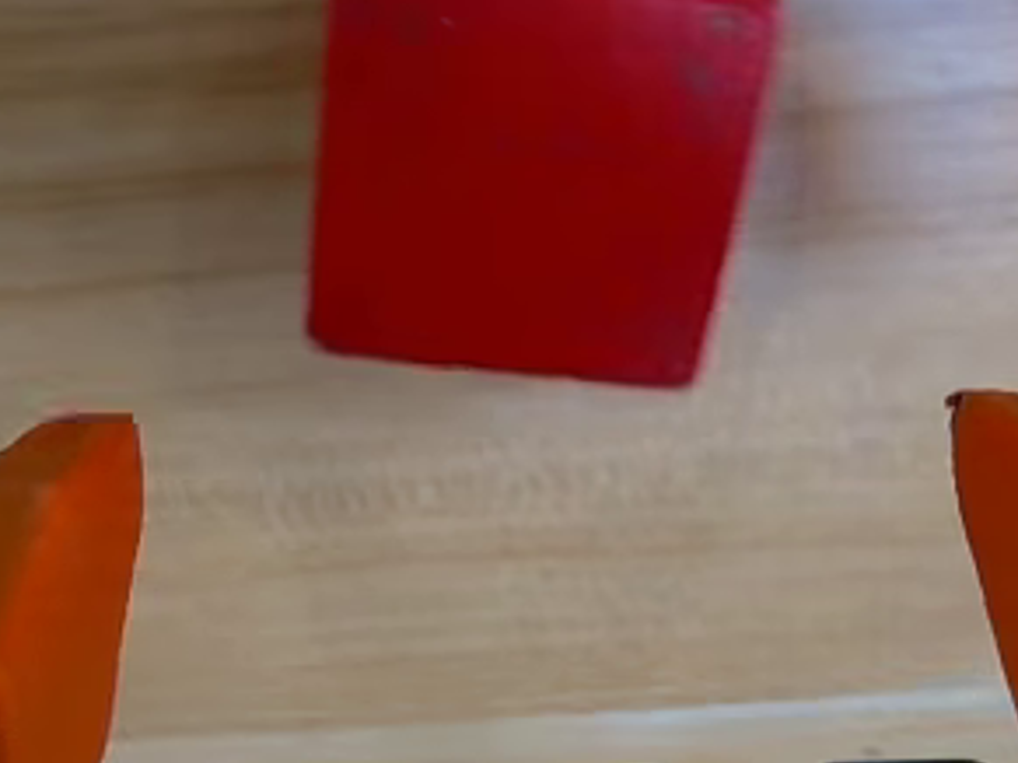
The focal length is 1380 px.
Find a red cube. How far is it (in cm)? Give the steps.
Location: (550, 61)
Opposite edges: (328, 110), (749, 156)
Apparent size = √((749 - 328)² + (156 - 110)²) = 424 px
True size ≈ 3.8 cm
Distance = focal length · true size / apparent size = 1380 · 3.8 / 424 = 12.4 cm
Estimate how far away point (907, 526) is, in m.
0.196
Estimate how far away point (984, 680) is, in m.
0.212
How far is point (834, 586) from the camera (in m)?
0.202
